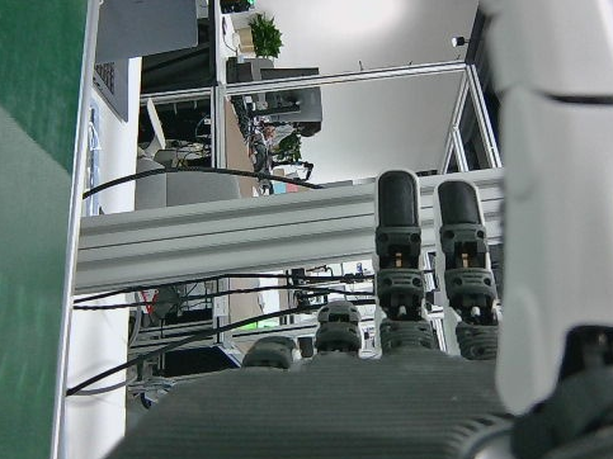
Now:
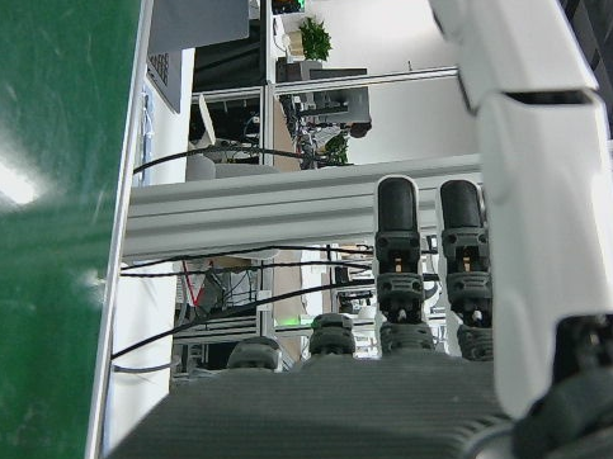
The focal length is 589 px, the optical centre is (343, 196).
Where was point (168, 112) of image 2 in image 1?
[115, 121]
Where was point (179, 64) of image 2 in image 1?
[126, 72]
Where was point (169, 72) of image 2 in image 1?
[115, 81]
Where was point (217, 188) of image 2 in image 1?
[173, 216]
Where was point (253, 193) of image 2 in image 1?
[210, 220]
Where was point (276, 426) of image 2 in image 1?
on the gripper
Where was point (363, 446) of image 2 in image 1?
on the gripper
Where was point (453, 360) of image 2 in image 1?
on the gripper
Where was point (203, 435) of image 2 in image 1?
on the gripper
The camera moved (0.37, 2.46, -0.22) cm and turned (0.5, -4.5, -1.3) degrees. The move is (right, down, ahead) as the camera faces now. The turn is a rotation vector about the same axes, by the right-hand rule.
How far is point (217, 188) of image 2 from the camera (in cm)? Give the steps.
In image 1: (173, 216)
Lens distortion: small
Corrected for the turn = (173, 216) rotated by (-0.5, 4.5, 1.3) degrees = (222, 217)
Parallax in y = 217 - 188 = 29 px
Pixels from centre = 217 - 196 = 21 px
Depth = (focal length × move down - pixels from centre × move ahead) / parallax = (589 × 2.46 - 21 × (-0.22)) / 29 = (1448.94 - (-4.62)) / 29 = 1453.56 / 29 = 50.1 cm
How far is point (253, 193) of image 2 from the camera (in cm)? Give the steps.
In image 1: (210, 220)
Lens distortion: small
Corrected for the turn = (210, 220) rotated by (-0.5, 4.5, 1.3) degrees = (257, 222)
Parallax in y = 222 - 193 = 29 px
Pixels from centre = 222 - 196 = 26 px
Depth = (focal length × move down - pixels from centre × move ahead) / parallax = (589 × 2.46 - 26 × (-0.22)) / 29 = (1448.94 - (-5.72)) / 29 = 1454.66 / 29 = 50.2 cm
